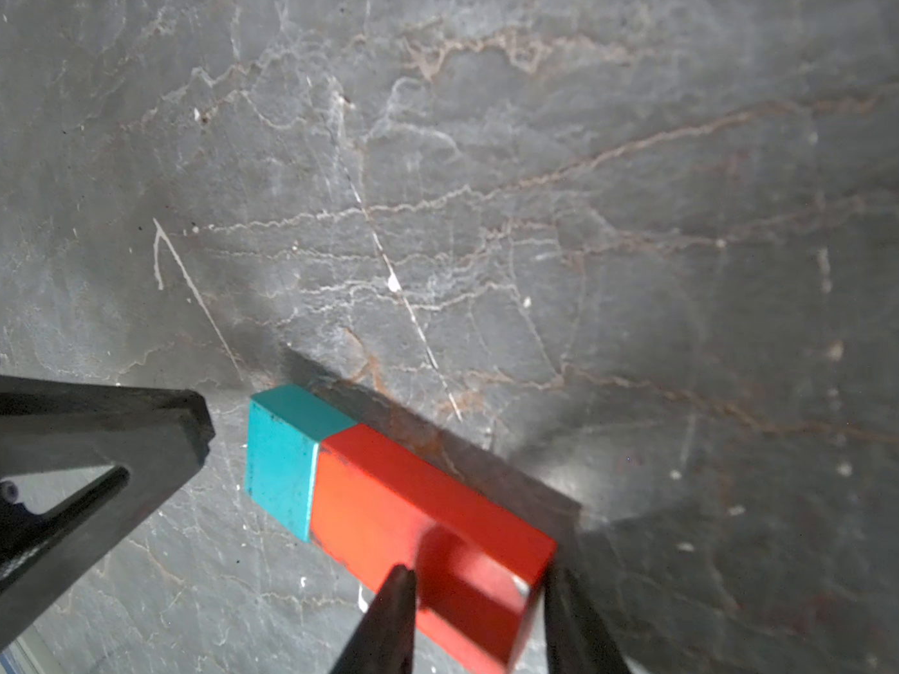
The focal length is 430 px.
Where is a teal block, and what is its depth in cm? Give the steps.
Position in the image: (295, 418)
Edges: (264, 509), (310, 393)
Apparent size = √((310 − 264)² + (509 − 393)²) = 125 px
Physical size ≈ 3.4 cm
Distance from the camera = focal length × physical size / apparent size = 430 × 3.4 / 125 = 11.7 cm
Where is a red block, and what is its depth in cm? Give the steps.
Position in the image: (393, 512)
Edges: (315, 482), (531, 619)
Apparent size = √((531 − 315)² + (619 − 482)²) = 256 px
Physical size ≈ 6.0 cm
Distance from the camera = focal length × physical size / apparent size = 430 × 6.0 / 256 = 10.1 cm
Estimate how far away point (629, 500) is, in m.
0.084
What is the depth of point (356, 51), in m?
0.100
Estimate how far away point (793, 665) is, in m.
0.074
